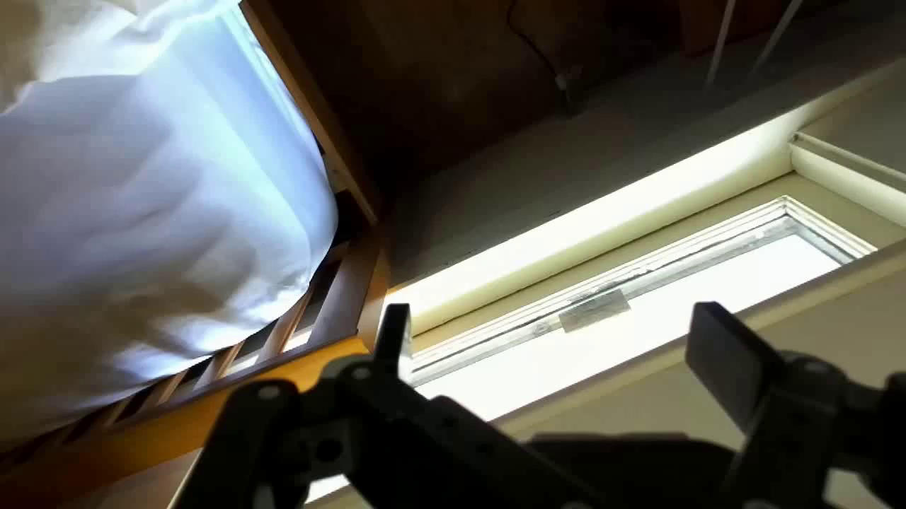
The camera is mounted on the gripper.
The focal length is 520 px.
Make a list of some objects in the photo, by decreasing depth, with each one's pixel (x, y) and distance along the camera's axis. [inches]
1. black power cord: [561, 83], 51.7 in
2. white window: [619, 314], 33.4 in
3. wooden bed frame: [338, 315], 27.0 in
4. white mattress: [153, 222], 24.0 in

